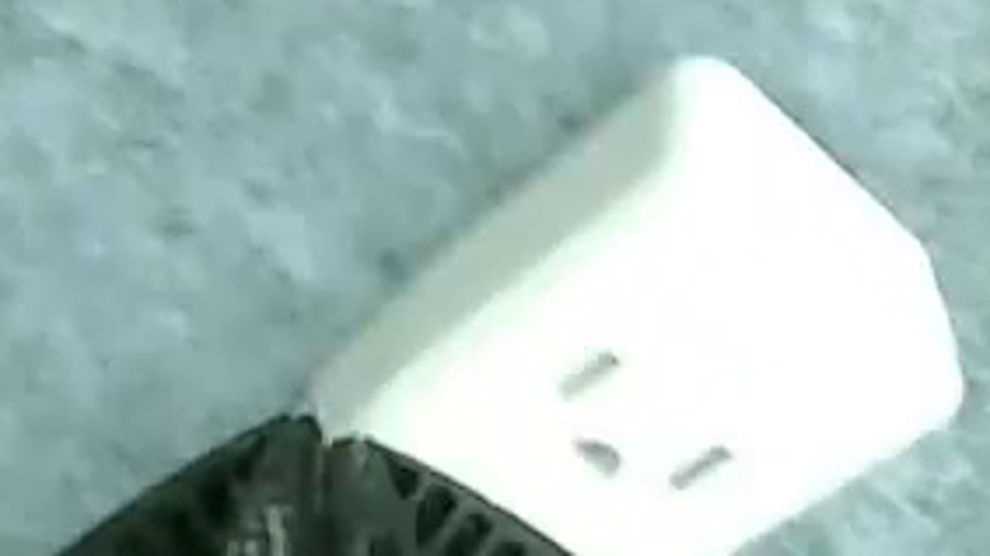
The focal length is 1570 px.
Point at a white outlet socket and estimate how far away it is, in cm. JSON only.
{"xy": [669, 316], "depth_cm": 12.3}
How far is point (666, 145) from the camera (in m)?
0.12
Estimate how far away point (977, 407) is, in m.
0.14
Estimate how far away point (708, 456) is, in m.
0.13
